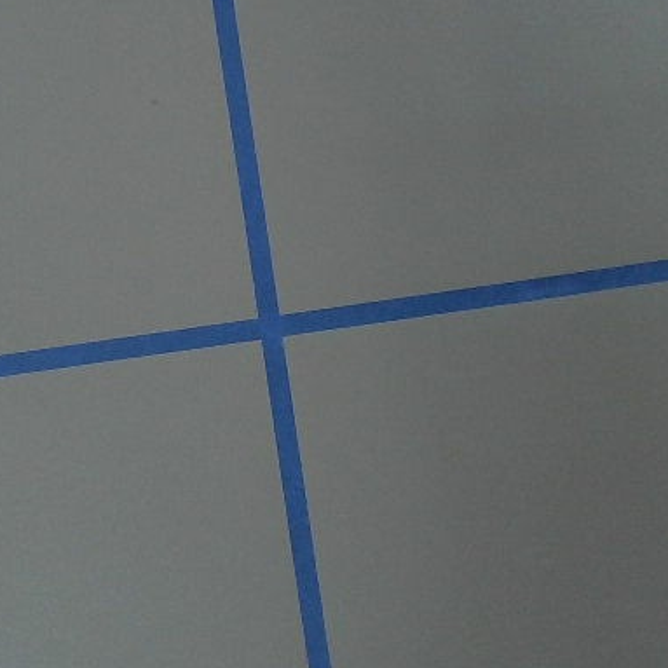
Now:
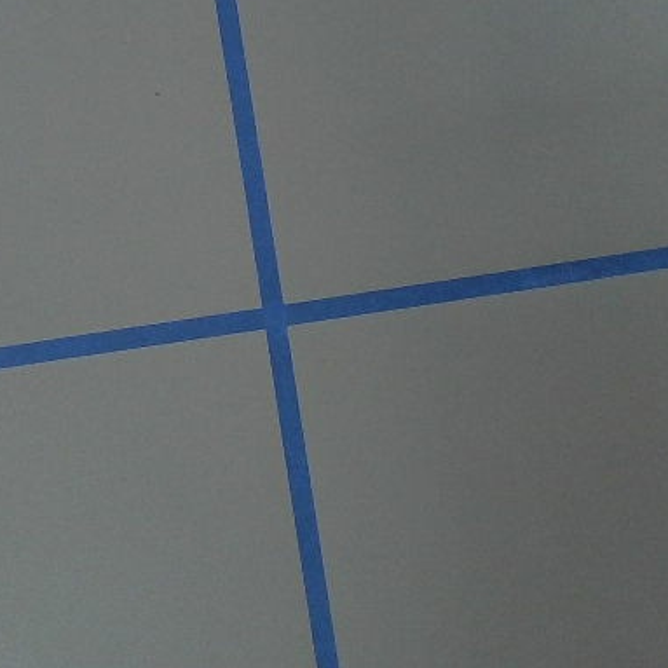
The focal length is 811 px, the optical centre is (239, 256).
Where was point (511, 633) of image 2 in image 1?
[505, 646]
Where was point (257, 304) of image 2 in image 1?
[253, 314]
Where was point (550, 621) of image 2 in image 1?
[543, 634]
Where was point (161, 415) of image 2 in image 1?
[156, 426]
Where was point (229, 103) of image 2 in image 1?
[227, 112]
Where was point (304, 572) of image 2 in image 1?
[298, 584]
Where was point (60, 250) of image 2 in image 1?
[55, 258]
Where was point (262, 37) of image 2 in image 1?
[260, 46]
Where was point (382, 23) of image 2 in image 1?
[381, 33]
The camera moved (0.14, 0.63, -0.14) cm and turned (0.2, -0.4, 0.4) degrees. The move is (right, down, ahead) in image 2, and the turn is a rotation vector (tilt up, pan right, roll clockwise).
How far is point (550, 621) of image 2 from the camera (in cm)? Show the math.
Match in image 1: (543, 634)
Lens distortion: small
Corrected for the turn = (543, 634) rotated by (-0.2, 0.4, -0.4) degrees = (553, 636)
Disparity in y = 636 − 621 = 15 px
Pixels from centre = 636 − 256 = 380 px
Depth = (focal length × move down − pixels from centre × move ahead) / disparity = (811 × 0.63 − 380 × (-0.14)) / 15 = (510.93 − (-53.2)) / 15 = 564.13 / 15 = 37.6 cm
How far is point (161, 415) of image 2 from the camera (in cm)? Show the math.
Match in image 1: (156, 426)
Lens distortion: small
Corrected for the turn = (156, 426) rotated by (-0.2, 0.4, -0.4) degrees = (163, 429)
Disparity in y = 429 − 415 = 14 px
Pixels from centre = 429 − 256 = 173 px
Depth = (focal length × move down − pixels from centre × move ahead) / disparity = (811 × 0.63 − 173 × (-0.14)) / 14 = (510.93 − (-24.22)) / 14 = 535.15 / 14 = 38.2 cm
